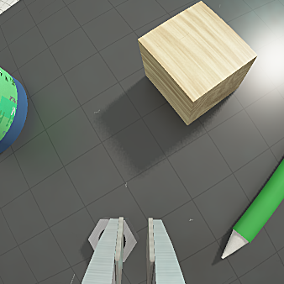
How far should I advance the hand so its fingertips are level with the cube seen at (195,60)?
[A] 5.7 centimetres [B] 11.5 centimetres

[A] 5.7 centimetres

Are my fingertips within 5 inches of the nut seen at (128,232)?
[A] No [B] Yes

[B] Yes

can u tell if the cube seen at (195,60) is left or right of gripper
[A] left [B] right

[B] right

